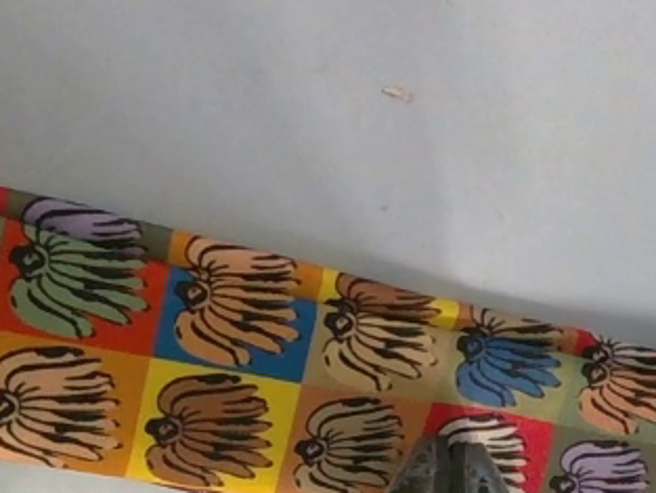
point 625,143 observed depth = 148 mm
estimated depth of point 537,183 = 147 mm
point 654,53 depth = 146 mm
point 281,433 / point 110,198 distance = 43 mm
